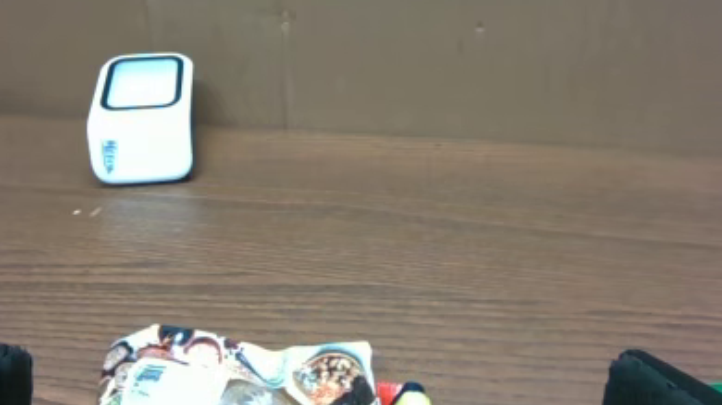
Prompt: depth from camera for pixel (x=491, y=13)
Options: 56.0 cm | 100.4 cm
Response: 56.0 cm

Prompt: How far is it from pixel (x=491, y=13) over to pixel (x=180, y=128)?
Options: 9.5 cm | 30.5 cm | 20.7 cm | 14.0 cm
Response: 30.5 cm

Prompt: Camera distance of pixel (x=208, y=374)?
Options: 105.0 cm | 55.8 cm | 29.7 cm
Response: 29.7 cm

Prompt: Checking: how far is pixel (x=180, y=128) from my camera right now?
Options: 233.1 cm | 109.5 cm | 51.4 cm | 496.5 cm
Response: 51.4 cm

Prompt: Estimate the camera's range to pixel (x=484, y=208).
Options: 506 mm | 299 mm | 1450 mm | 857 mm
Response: 506 mm

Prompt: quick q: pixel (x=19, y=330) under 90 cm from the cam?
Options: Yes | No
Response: Yes

